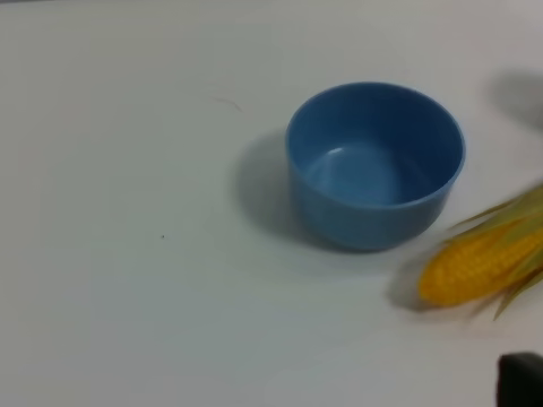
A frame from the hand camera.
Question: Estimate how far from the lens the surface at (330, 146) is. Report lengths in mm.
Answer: The surface at (330, 146) lies at roughly 501 mm from the camera.

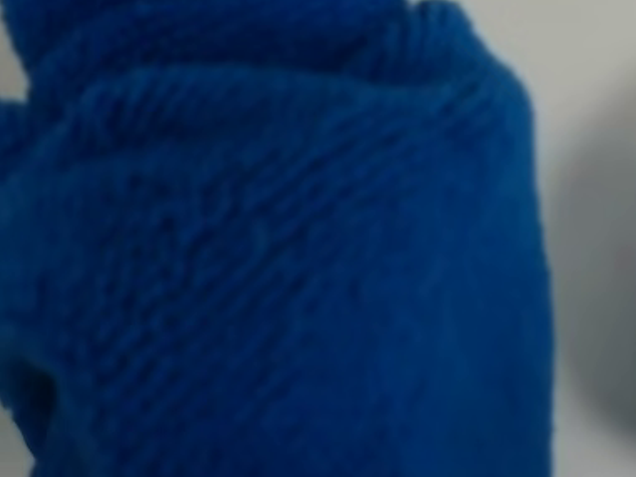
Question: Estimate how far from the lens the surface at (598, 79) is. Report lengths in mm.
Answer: The surface at (598, 79) lies at roughly 251 mm from the camera.

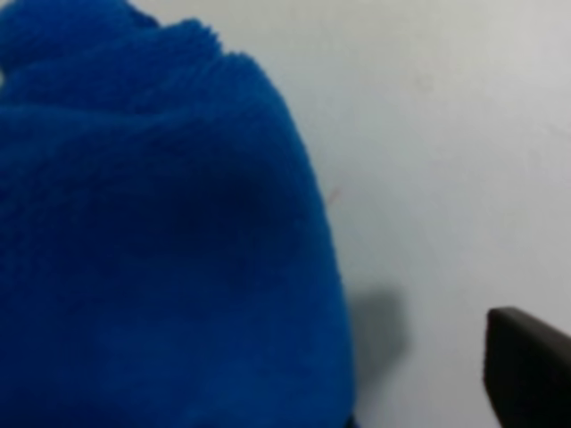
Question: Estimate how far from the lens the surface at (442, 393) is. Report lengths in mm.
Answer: The surface at (442, 393) lies at roughly 141 mm from the camera.

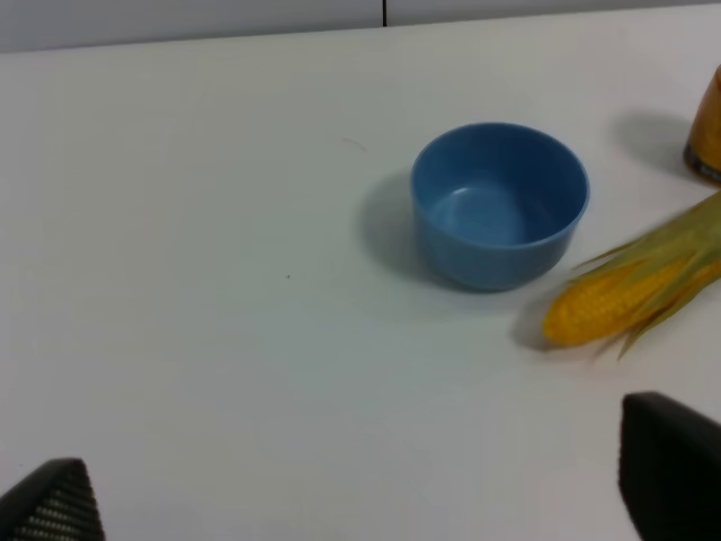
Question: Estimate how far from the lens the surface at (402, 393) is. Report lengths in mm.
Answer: The surface at (402, 393) lies at roughly 408 mm from the camera.

